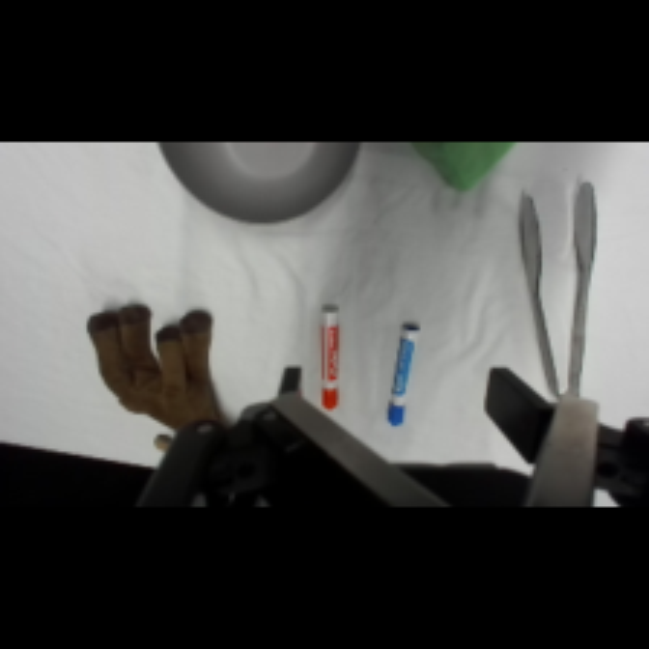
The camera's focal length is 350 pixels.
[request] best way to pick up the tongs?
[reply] Grip them near the joined end, and squeeze the arms gently so they don't spring or swing.
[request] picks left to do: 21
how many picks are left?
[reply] There are 21 picks left.
[request] Any idea how far the red pen at (331, 357) is from the spot at (117, 378), in cm? Don't use digits.
[reply] Twenty-four centimetres
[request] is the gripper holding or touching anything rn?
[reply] No, the jaws are open and nothing appears to be held between them.
[request] what depth is the red pen at (331, 357) at
(Unit: cm) Don't use digits.
[reply] Forty centimetres
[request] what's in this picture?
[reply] A gripper over a white cloth with a red marker, a blue marker, metal tongs, a brown plush-looking item, part of a grey round dish and something green at the top edge.
[request] I need the depth offset of the blue pen at (404, 375) relative to the spot at (311, 438), please. (Unit: cm) Don't use digits.
[reply] Thirty-one centimetres
